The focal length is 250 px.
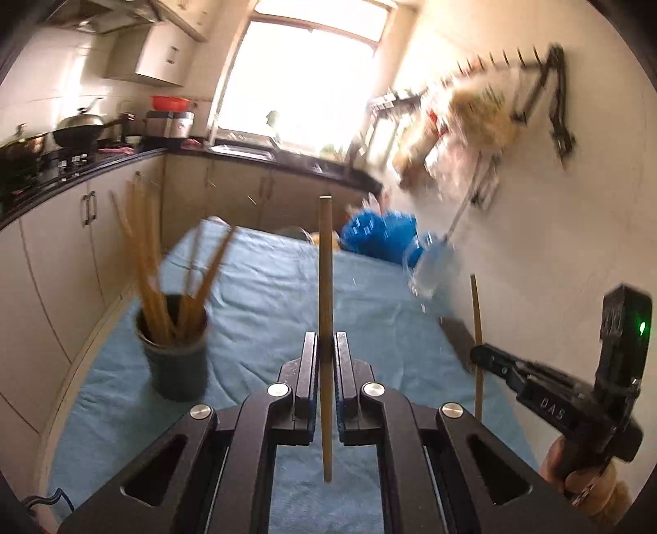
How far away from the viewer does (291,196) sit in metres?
1.500

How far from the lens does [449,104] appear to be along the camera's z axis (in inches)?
21.87

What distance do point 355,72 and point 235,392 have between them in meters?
2.274

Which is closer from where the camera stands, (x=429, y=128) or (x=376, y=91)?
(x=429, y=128)

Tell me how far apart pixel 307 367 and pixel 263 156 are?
163.6 cm

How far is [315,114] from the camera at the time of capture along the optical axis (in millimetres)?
1756

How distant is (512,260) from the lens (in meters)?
0.547

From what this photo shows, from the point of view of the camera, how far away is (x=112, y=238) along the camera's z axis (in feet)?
2.949

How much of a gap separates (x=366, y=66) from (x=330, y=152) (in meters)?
0.867

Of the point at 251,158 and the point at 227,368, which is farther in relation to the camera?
the point at 251,158

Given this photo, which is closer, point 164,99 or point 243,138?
point 164,99

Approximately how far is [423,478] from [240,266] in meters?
0.499

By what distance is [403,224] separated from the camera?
84.8cm

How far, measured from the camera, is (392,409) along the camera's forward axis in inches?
2.60

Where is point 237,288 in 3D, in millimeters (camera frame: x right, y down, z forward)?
(-159, 25, 435)

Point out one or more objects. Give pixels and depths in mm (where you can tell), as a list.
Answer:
- wooden chopstick (325, 288)
- dark round holder (175, 357): 189 mm

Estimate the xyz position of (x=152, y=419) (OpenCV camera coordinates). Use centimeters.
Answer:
(-18.6, 15.5, 18.9)

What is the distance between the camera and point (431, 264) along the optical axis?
2.020 feet
